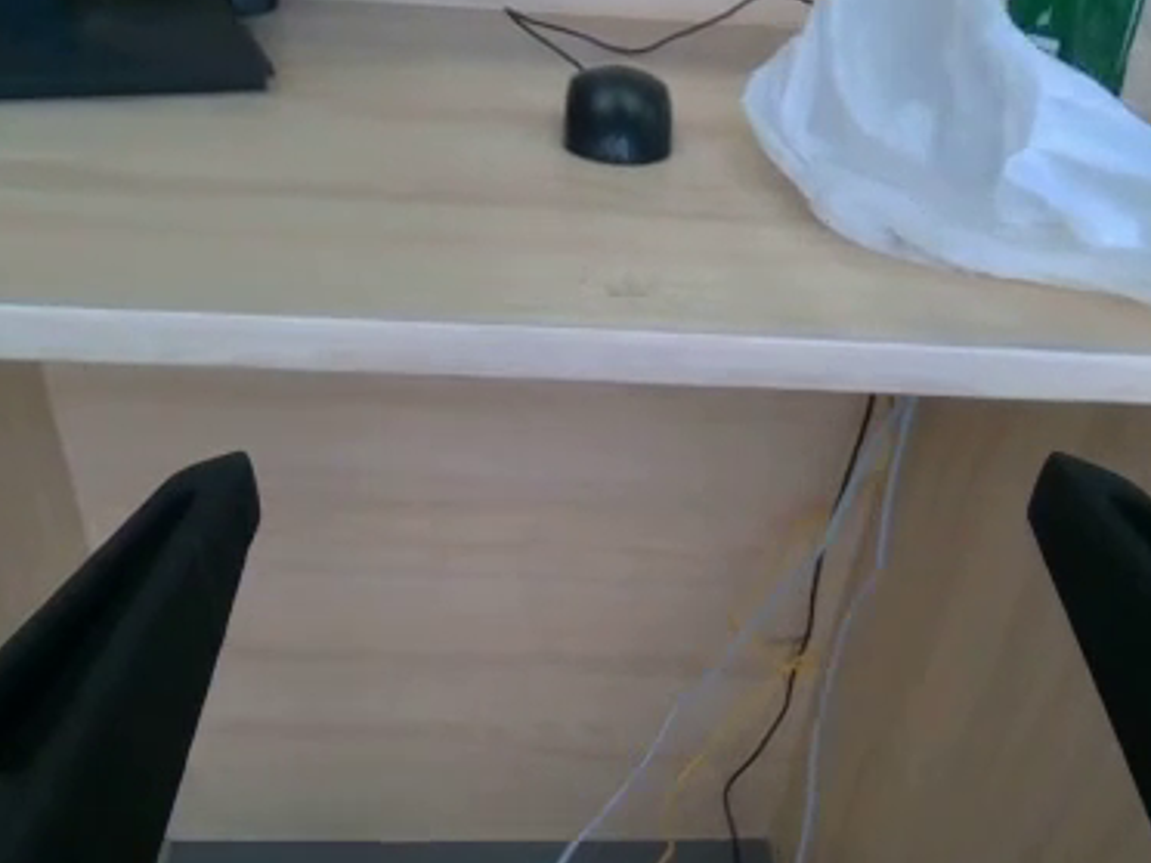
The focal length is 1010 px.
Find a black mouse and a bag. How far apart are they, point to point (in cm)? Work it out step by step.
Black mouse: pixel (617, 106), depth ≈ 45.4 cm
Bag: pixel (960, 153), depth ≈ 34.9 cm
Difference in the image plane ≈ 13.1 cm
Depth difference = 45.4 − 34.9 = 10.5 cm
Straight-line distance = √(difference in the image plane² + depth difference²) = √(13.1² + 10.5²) = 16.8 cm
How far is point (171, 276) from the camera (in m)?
0.328
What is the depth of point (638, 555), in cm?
98.5
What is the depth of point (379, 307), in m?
0.319
